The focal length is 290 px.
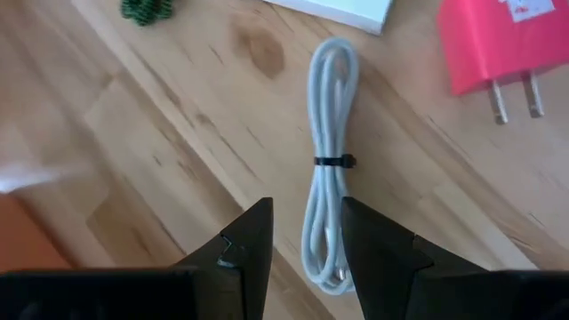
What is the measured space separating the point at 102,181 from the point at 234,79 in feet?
0.343

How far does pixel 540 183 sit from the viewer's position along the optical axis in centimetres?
12.3

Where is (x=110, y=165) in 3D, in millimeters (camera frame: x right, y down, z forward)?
(-107, 2, 174)

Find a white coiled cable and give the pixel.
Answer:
[328,169]

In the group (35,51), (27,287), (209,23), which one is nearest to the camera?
(27,287)

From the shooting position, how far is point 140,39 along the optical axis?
16.7cm

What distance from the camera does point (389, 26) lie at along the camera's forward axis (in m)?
0.136

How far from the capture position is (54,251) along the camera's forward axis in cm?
17.6

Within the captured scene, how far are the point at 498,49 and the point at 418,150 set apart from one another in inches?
1.97

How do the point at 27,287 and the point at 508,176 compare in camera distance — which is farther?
the point at 508,176

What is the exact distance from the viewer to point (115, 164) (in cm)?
17.4

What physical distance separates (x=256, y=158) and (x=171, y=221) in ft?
0.208

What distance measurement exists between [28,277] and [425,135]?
5.50 inches

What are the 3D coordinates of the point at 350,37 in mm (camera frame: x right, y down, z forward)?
(31, -61, 140)

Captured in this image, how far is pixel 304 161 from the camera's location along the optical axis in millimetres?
146

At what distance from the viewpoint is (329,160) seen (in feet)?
0.426

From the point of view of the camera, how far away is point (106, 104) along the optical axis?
0.571 feet

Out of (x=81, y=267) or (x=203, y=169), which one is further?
(x=81, y=267)
